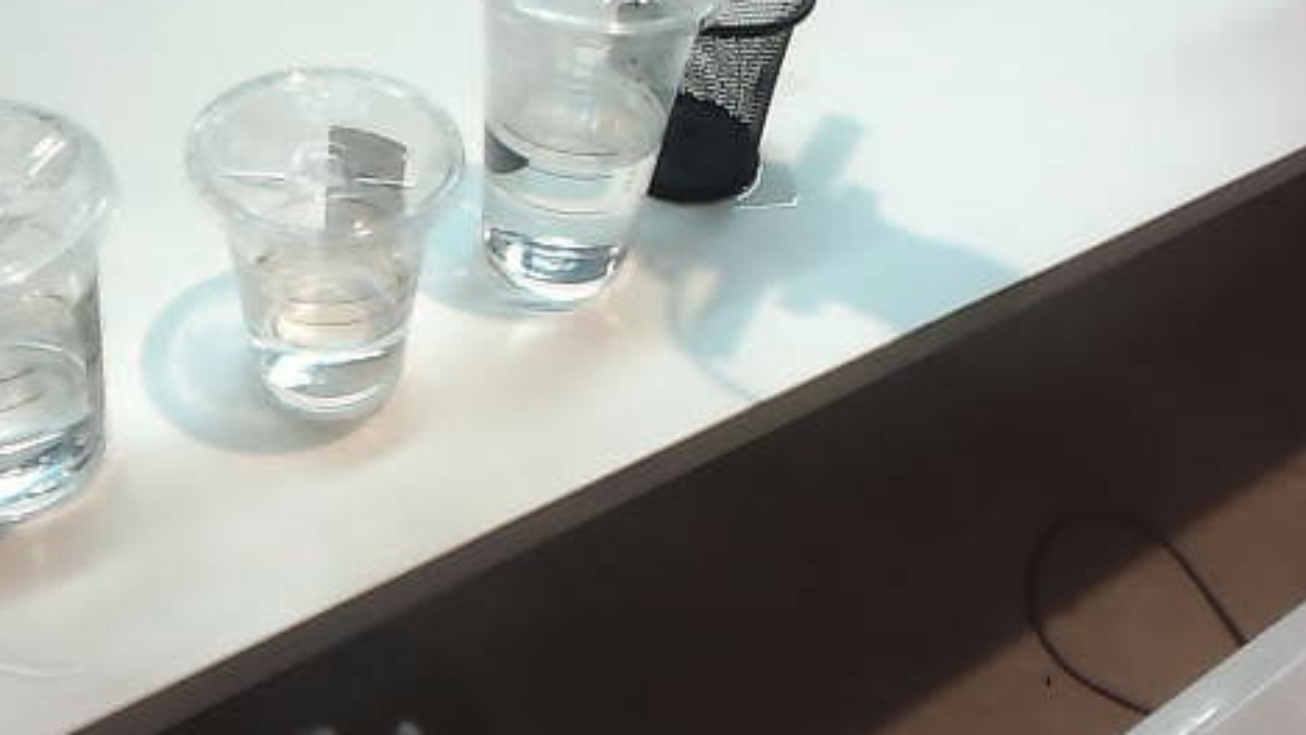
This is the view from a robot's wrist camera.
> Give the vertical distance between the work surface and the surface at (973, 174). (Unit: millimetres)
0
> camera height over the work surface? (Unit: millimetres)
380
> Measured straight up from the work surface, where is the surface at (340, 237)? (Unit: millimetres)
100
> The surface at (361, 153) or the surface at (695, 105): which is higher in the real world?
surface at (361, 153)
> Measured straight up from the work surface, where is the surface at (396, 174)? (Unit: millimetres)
101
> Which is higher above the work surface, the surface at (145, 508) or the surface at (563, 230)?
surface at (563, 230)
